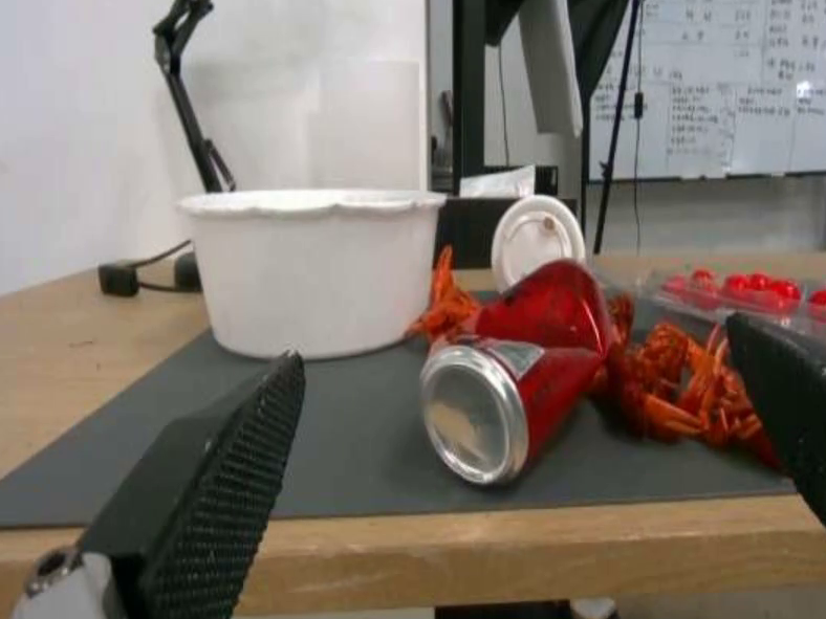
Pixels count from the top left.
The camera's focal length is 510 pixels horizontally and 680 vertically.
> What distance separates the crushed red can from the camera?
20.1cm.
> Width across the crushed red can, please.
6.9cm.
